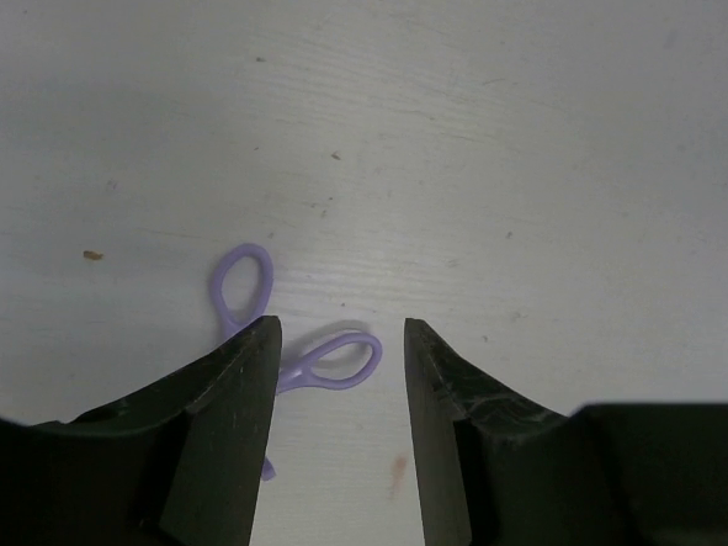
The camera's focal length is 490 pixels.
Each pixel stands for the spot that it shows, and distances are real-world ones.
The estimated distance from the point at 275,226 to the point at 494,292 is 115 mm.
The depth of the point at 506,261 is 243 mm.
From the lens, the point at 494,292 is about 246 mm away.
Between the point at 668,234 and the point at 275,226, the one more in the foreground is the point at 275,226.
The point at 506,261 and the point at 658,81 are 113 mm apart.
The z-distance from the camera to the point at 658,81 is 234 mm.
